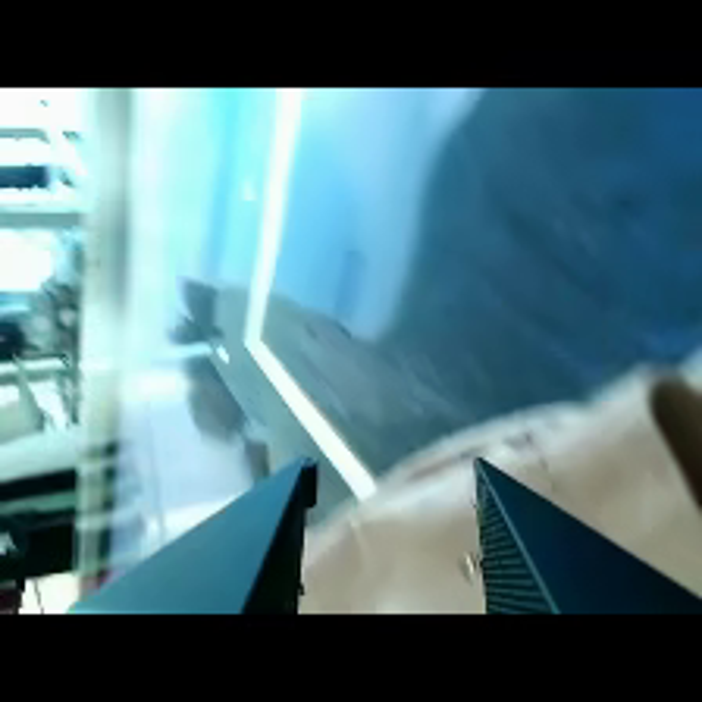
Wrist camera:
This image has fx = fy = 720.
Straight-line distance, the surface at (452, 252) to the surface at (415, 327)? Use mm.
Roughly 38 mm in a straight line.
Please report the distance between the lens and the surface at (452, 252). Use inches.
11.9 in from the camera.
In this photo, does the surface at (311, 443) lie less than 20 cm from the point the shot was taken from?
nope
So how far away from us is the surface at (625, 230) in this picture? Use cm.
Maybe 24.1 cm.
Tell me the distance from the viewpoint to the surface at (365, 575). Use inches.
Roughly 14.0 in from the viewpoint.
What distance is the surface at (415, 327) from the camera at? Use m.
About 0.322 m from the camera.
